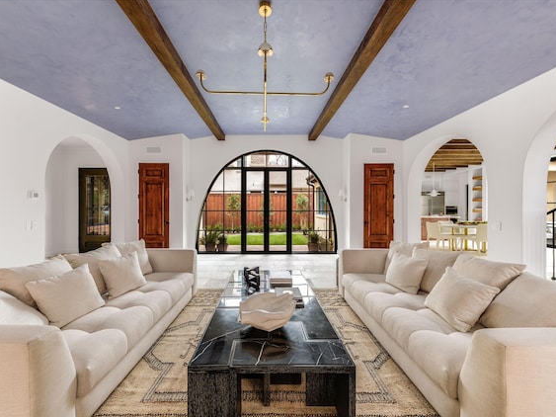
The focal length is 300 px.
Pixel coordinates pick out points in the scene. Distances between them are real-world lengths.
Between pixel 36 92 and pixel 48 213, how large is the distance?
179 inches

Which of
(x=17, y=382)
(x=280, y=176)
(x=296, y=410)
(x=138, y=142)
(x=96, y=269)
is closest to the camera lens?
(x=17, y=382)

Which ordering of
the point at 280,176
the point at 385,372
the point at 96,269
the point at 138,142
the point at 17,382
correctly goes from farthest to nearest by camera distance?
the point at 280,176 → the point at 138,142 → the point at 96,269 → the point at 385,372 → the point at 17,382

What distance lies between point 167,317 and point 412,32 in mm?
3650

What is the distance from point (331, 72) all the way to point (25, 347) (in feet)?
12.5

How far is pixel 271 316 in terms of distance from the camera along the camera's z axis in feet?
6.45

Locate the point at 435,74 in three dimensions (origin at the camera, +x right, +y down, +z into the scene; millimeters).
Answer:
(1832, -1566, 3569)

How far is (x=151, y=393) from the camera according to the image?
6.68 ft

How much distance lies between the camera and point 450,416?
1715 millimetres

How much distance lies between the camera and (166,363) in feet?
7.99

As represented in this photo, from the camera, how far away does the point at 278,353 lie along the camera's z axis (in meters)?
1.79

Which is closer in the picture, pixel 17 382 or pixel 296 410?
pixel 17 382

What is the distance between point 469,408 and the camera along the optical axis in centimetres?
156

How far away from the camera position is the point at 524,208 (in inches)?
143

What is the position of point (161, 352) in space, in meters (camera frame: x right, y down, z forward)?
(-1.03, 1.27, 2.60)

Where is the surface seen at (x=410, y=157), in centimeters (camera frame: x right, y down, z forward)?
(272, -105, 627)

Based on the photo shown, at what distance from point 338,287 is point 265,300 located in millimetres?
2527

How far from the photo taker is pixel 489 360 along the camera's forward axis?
1455mm

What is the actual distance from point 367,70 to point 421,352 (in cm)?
306

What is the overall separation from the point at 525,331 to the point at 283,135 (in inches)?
235

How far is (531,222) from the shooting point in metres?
3.65

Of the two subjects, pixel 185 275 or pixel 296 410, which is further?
pixel 185 275
